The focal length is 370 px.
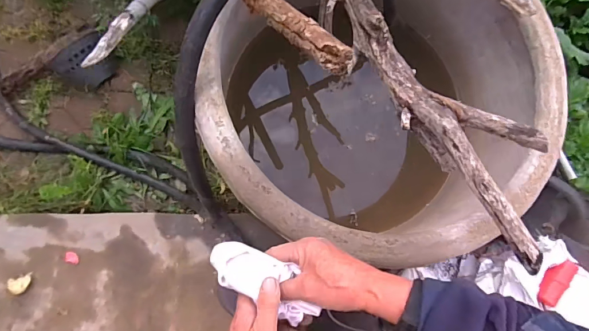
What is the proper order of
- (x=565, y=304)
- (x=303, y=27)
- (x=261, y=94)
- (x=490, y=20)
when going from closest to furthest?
(x=303, y=27) < (x=490, y=20) < (x=565, y=304) < (x=261, y=94)

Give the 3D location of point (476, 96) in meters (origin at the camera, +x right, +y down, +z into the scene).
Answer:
(0.549, -0.210, 1.101)

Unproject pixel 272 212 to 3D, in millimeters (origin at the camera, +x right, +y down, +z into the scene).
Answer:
(-42, 86, 687)

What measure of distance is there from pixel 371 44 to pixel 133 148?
3.411 ft

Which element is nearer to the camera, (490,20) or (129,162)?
(490,20)

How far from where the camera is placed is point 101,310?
1.215 m

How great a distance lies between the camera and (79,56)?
1264 mm

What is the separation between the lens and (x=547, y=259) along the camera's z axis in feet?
3.681

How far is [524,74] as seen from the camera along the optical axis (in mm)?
899

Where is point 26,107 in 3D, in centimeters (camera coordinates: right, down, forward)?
(-101.3, -21.9, 136.3)

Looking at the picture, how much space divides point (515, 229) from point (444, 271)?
0.794 m

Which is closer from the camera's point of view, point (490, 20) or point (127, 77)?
point (490, 20)

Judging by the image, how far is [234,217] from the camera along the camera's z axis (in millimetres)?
1301

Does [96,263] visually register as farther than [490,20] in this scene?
Yes

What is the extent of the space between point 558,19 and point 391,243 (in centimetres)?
126.7

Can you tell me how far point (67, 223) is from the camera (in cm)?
123.6

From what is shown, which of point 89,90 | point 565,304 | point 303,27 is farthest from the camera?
point 89,90

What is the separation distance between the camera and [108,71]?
54.37 inches

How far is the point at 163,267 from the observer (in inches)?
48.90

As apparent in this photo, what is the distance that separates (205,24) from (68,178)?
0.937 meters

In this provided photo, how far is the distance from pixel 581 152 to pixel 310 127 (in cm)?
100.0

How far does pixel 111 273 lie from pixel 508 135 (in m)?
1.222

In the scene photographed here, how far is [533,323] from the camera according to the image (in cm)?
31.6
